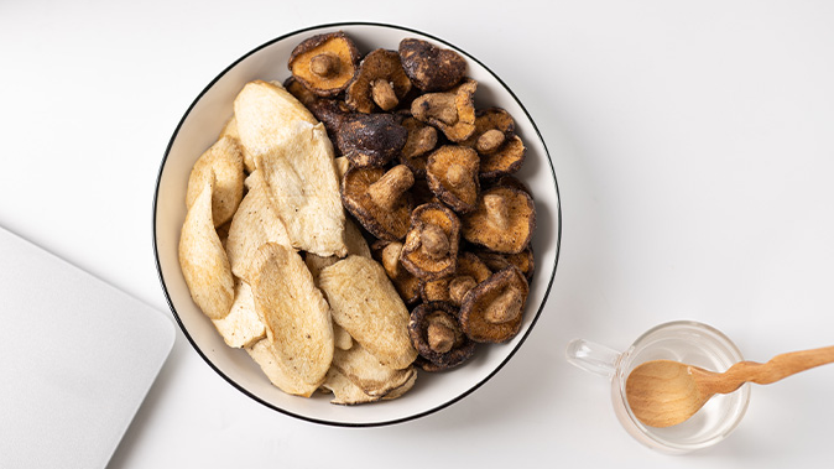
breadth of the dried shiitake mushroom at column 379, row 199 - 4 centimetres
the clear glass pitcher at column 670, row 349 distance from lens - 54 centimetres
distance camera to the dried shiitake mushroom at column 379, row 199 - 49 centimetres
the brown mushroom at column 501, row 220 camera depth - 49 centimetres
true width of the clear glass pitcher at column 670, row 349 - 6 centimetres
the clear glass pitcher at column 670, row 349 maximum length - 9 centimetres
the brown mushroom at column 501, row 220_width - 3 centimetres
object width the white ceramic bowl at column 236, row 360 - 19 centimetres
